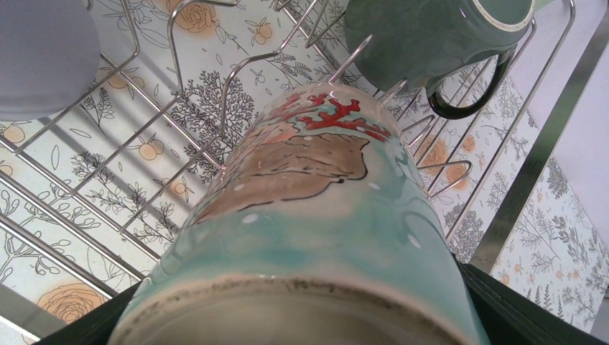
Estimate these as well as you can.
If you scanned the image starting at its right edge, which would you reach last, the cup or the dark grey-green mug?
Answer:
the cup
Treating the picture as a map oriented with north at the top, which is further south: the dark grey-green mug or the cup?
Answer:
the cup
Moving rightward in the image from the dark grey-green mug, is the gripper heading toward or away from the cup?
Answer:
away from
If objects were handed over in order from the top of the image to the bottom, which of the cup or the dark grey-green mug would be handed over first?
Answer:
the dark grey-green mug
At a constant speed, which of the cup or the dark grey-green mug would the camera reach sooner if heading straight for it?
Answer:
the cup
